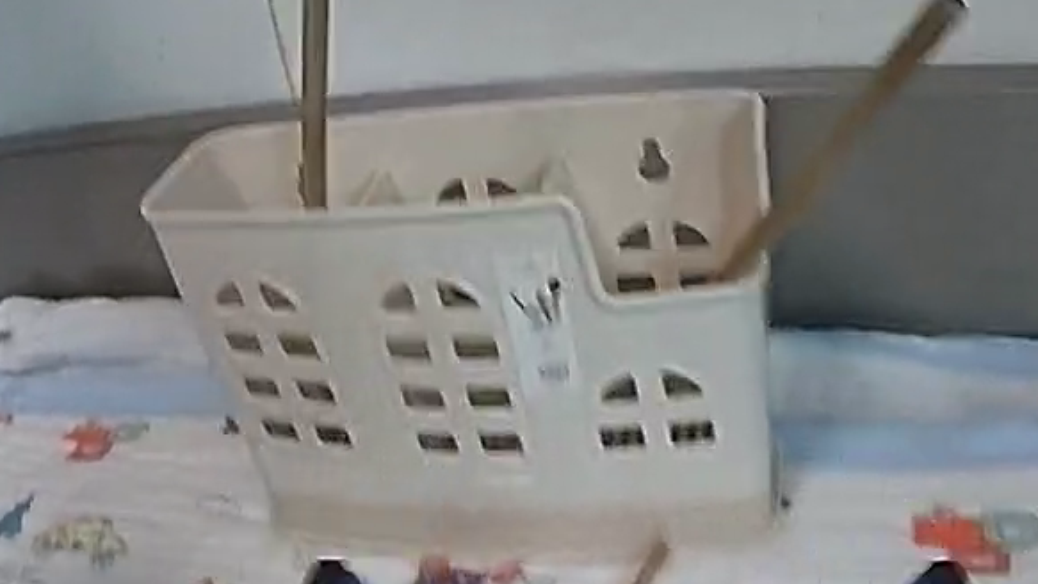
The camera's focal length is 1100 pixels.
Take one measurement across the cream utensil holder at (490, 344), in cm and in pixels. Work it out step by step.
Real size ≈ 15.4 cm
Opposite edges: (452, 106), (465, 549)
Apparent size = √((465 - 452)² + (549 - 106)²) = 443 px
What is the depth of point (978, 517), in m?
0.366
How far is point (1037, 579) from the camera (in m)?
0.338
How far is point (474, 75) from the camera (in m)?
0.460
